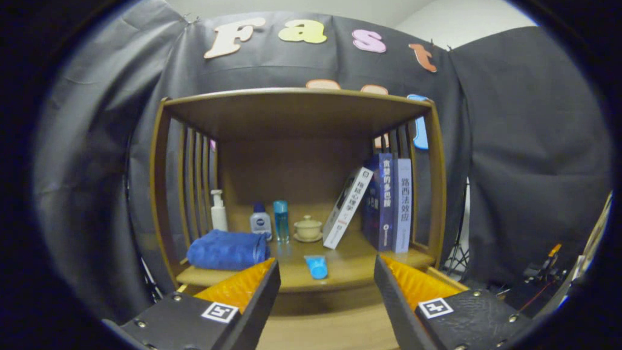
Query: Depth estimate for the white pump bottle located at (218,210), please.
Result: Depth: 503 mm.
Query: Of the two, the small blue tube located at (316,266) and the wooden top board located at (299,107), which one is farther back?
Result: Farther: the wooden top board
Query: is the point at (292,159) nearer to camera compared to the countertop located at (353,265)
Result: no
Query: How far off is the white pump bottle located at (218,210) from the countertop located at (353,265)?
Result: Roughly 388 mm.
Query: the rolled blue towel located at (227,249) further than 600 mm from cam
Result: no
